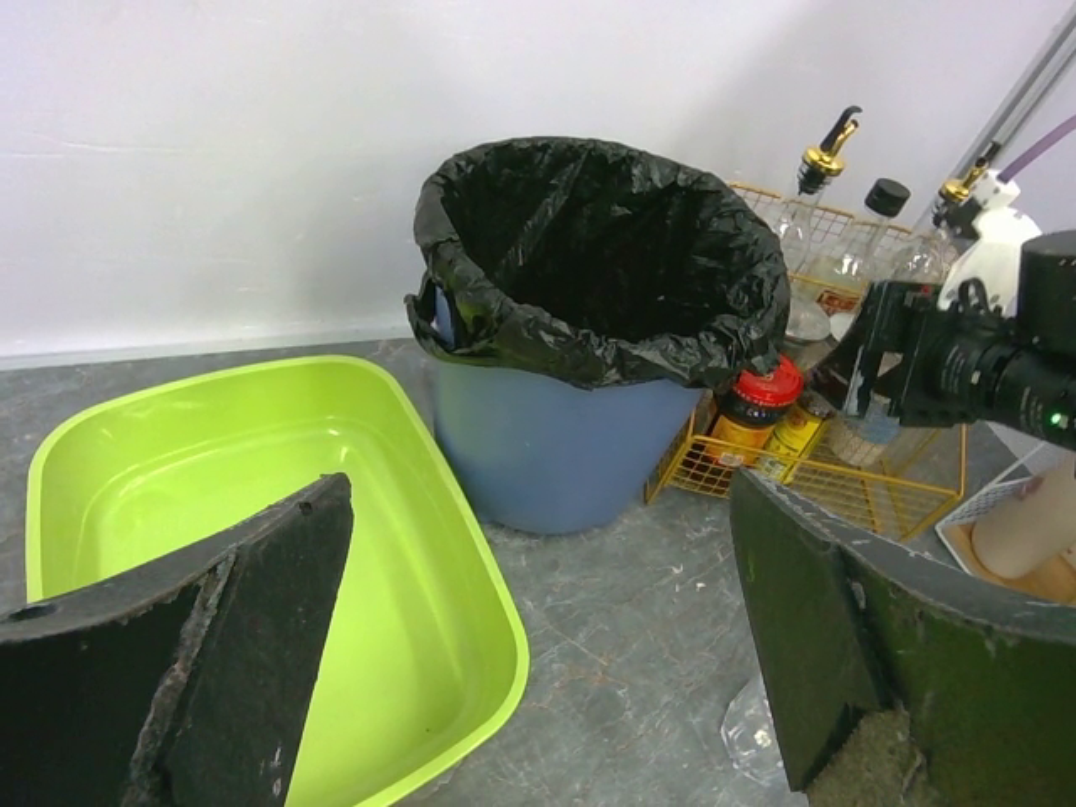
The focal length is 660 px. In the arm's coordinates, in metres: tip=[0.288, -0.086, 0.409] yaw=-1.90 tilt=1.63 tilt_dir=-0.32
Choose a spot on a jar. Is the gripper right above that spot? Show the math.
Jar: pixel (757, 402)
Spot straight below the gripper: below the picture
Error right in the picture ~ 0.215 m
Error up in the picture ~ 0.276 m
Picture right, in the arm's axes = (cos(yaw), sin(yaw)) = (cos(-1.90), sin(-1.90)) = (-0.323, -0.946)
Picture up, in the arm's axes = (-sin(yaw), cos(yaw)) = (0.946, -0.323)
Move = error right * picture right + error up * picture up = 0.215 * (-0.323, -0.946) + 0.276 * (0.946, -0.323) = (0.192, -0.293) m
New position = tip + move = (0.288, -0.086) + (0.192, -0.293) = (0.480, -0.379) m
Length of the move = sqrt(0.192**2 + (-0.293)**2) = 0.350 m
Lined up (within 0.02 m)? 0.350 >= 0.02, so no
